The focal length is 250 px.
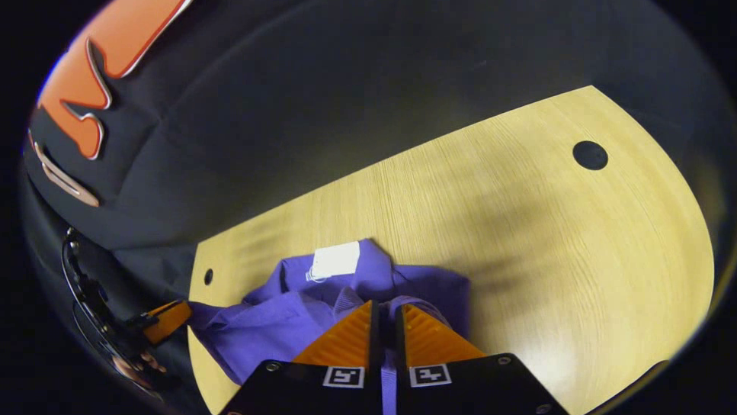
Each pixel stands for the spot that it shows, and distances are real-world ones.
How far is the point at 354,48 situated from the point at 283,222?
38.8 centimetres

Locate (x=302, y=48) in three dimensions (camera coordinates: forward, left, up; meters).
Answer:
(0.183, 0.066, 0.172)

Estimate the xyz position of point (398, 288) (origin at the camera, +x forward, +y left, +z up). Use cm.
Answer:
(28.6, -3.6, -11.4)

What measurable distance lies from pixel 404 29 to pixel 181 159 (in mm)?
353

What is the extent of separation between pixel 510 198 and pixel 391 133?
0.20 meters

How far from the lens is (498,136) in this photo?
335 mm

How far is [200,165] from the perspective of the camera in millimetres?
306

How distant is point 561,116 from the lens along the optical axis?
286mm

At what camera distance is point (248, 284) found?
435 millimetres

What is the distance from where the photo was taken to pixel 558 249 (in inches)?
8.41

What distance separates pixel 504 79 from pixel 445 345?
350 mm

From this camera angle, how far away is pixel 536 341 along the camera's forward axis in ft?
0.57

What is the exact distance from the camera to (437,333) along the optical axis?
0.10 m

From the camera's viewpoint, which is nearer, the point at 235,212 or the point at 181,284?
the point at 235,212

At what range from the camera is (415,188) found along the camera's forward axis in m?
0.36

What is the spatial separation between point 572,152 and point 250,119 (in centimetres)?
44.1

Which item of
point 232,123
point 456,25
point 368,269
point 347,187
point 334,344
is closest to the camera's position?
point 334,344

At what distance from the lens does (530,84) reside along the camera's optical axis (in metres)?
0.27

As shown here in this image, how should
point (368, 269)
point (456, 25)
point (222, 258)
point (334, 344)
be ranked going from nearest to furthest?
point (334, 344) < point (456, 25) < point (368, 269) < point (222, 258)

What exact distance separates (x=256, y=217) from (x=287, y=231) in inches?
5.29

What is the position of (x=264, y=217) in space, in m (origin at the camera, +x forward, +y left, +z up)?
(0.522, 0.236, -0.029)

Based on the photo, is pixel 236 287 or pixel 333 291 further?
pixel 236 287

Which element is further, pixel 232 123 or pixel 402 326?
pixel 232 123
